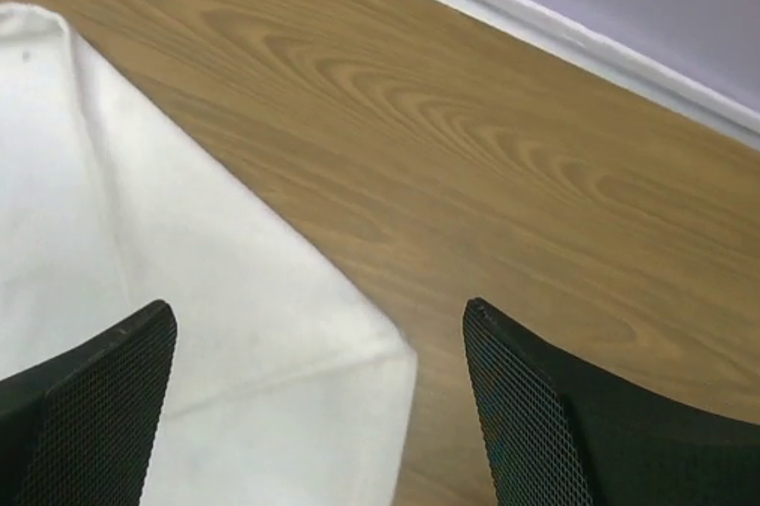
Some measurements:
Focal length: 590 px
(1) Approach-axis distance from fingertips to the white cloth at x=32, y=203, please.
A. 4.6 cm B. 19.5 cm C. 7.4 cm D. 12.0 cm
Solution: D. 12.0 cm
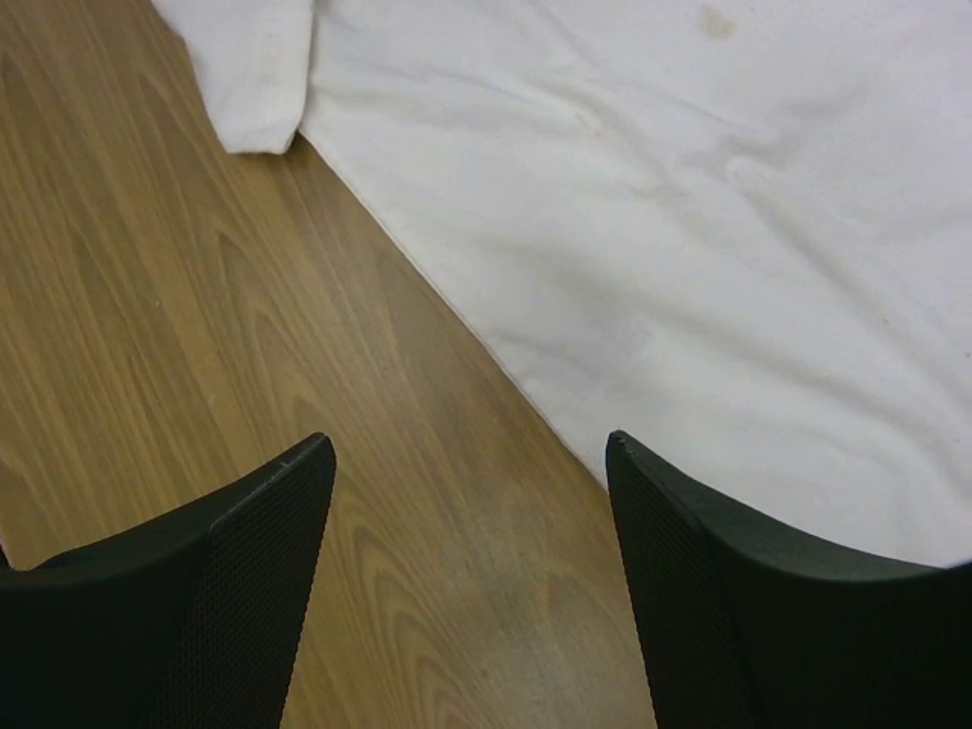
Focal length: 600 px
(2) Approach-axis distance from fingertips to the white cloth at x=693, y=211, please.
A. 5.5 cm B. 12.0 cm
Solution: B. 12.0 cm
